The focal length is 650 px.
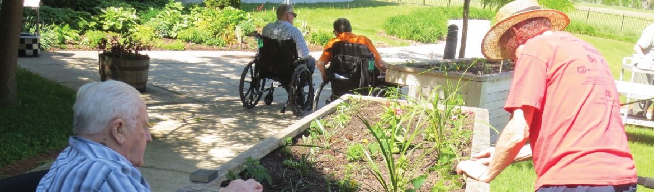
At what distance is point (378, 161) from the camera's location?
418 cm

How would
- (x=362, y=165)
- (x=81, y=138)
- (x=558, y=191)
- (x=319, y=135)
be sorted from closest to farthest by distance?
1. (x=81, y=138)
2. (x=558, y=191)
3. (x=362, y=165)
4. (x=319, y=135)

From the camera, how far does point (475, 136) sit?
14.5 feet

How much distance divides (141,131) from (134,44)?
23.1ft

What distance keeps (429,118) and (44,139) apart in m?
3.51

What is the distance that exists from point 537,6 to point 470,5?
3811cm

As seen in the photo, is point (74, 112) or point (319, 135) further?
point (319, 135)

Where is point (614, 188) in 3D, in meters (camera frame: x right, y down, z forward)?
(1.09, 0.35, 2.45)

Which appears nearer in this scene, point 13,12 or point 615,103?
point 615,103

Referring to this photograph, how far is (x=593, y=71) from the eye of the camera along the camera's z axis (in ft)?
8.29

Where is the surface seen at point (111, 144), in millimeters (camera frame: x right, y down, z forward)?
(-679, 153, 2041)

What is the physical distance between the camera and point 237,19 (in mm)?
17094

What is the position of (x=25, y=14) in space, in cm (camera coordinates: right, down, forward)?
(-646, -175, 1388)

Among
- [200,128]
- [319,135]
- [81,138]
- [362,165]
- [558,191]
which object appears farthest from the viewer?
[200,128]

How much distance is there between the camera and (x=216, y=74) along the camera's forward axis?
36.5 ft

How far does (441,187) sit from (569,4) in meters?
11.0

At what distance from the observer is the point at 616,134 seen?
2.51 m

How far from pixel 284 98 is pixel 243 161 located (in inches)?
230

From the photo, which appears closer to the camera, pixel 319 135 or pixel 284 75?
pixel 319 135

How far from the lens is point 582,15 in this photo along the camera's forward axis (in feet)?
138

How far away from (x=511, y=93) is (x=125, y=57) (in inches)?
270

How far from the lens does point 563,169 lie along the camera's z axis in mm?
2494

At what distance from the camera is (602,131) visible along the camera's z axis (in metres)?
2.47
